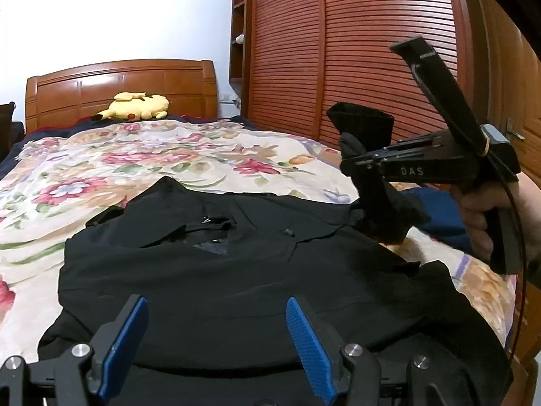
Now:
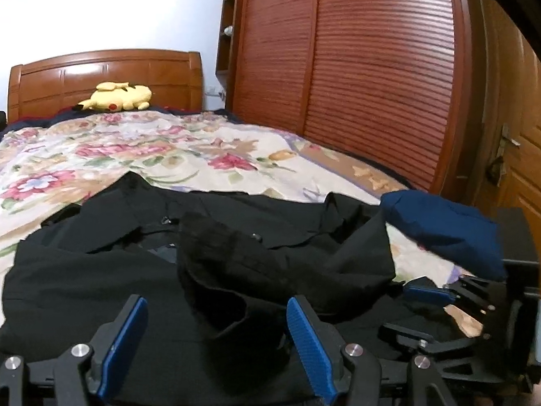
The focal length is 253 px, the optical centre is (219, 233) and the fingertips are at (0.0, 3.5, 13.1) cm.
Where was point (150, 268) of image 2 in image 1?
[197, 261]
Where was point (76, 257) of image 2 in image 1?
[128, 251]
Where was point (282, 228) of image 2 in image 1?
[312, 223]
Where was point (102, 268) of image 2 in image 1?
[153, 261]
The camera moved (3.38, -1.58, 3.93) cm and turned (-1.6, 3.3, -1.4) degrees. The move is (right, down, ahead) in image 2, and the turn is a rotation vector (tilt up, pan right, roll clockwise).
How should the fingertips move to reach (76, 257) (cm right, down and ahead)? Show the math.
Same point in image 1: (128, 251)
Lens distortion: too large to triangulate
Estimated depth ≈ 23.8 cm
Right of the camera ≈ -15.2 cm
Down from the camera ≈ 2.5 cm
From the fingertips = (right, down, depth) - fingertips = (-15.2, 2.5, 23.8) - (0.0, 3.5, 13.1) = (-15.2, -1.0, 10.7) cm
Between the fingers? no
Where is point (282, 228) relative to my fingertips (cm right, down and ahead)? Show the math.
Same point in image 1: (312, 223)
Lens distortion: too large to triangulate
Estimated depth ≈ 36.4 cm
Right of the camera ≈ 9.3 cm
Down from the camera ≈ -0.7 cm
From the fingertips = (right, down, depth) - fingertips = (9.3, -0.7, 36.4) - (0.0, 3.5, 13.1) = (9.3, -4.2, 23.3) cm
Between the fingers? no
